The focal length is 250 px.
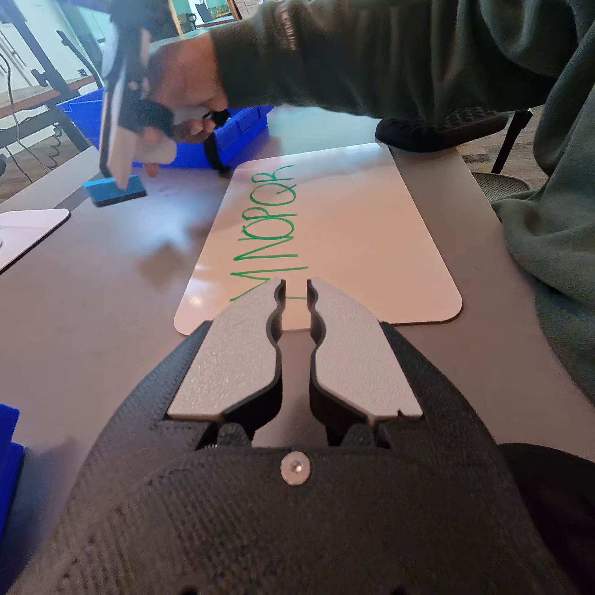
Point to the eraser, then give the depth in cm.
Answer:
(106, 193), 25.3 cm

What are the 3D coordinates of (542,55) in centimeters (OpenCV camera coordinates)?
(20.5, -20.2, 20.9)

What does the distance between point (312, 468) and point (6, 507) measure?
20.5 centimetres

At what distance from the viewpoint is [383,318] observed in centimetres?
18.6

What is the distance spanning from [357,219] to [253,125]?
0.317 meters

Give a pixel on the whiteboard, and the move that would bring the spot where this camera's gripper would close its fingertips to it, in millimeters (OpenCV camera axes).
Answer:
[347, 231], offset (52, -58, 111)

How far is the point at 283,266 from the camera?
0.238 m

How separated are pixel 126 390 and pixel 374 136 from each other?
459 mm

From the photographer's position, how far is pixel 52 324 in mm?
235

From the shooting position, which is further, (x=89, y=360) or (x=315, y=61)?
(x=315, y=61)

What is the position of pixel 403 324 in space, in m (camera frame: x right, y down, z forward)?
(0.077, 0.020, 0.181)

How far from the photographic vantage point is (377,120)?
436 millimetres

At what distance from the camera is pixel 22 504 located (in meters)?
0.145

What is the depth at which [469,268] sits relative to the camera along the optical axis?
20.4 cm

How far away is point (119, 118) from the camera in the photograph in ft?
0.741

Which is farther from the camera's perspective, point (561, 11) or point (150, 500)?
point (561, 11)

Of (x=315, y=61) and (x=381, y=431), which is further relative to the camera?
(x=315, y=61)

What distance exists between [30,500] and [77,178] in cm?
54.4

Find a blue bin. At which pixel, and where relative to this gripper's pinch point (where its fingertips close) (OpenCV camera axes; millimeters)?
(238, 129), offset (-96, -266, 263)

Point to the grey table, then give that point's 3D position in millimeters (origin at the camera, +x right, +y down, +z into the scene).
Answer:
(96,306), at (-195, 8, 242)

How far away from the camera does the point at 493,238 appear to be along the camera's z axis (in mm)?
221
